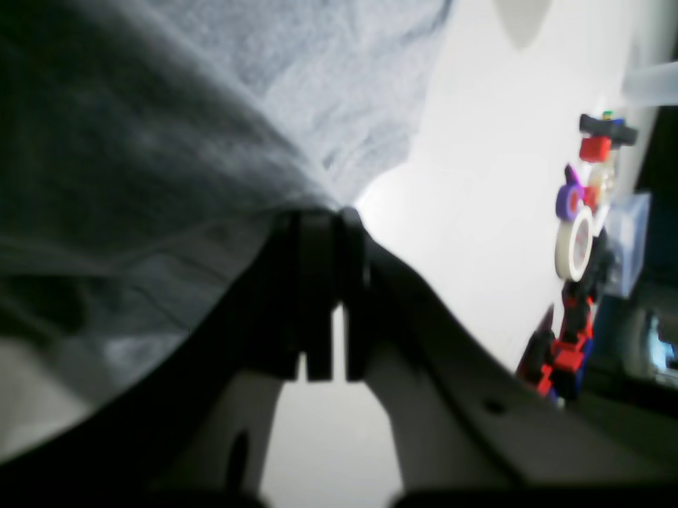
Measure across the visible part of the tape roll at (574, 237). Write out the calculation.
Physical size ≈ 10.7 cm
Opposite edges: (568, 279), (580, 208)
Size in pixels = √((580 − 568)² + (279 − 208)²) = 72 px
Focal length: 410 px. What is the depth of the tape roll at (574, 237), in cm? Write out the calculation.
Distance from the camera = focal length × physical size / size in pixels = 410 × 10.7 / 72 = 60.9 cm
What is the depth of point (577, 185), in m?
0.585
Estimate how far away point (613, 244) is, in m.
0.704
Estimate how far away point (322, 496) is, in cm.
29.5
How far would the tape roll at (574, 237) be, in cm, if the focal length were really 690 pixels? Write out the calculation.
Distance from the camera = focal length × physical size / size in pixels = 690 × 10.7 / 72 = 102.5 cm
